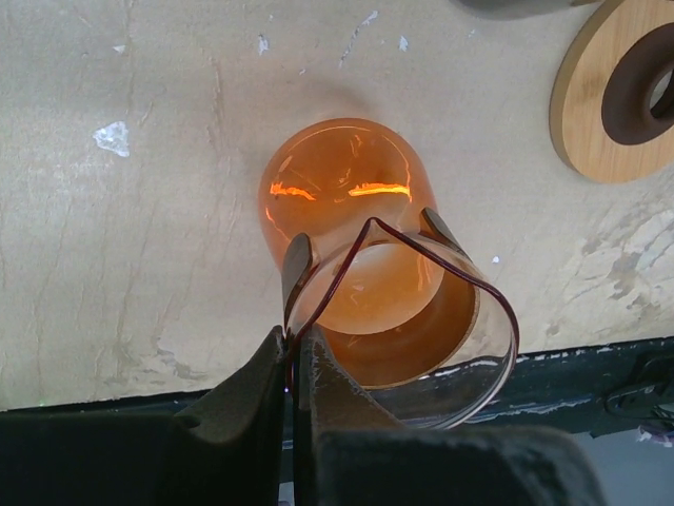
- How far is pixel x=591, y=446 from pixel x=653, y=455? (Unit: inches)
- Straight line: 4.8 inches.
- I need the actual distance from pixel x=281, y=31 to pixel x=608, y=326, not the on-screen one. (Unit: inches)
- 14.4 inches
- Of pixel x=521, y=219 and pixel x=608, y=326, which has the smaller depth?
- Pixel x=521, y=219 is closest.
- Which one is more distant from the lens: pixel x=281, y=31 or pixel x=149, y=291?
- Probably pixel x=149, y=291.
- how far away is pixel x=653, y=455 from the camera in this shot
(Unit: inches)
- Roughly 21.3 inches from the viewpoint.
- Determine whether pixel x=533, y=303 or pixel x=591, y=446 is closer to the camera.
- It looks like pixel x=533, y=303 is nearer.
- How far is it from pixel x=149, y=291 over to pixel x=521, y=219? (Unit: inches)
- Somewhere around 9.7 inches.
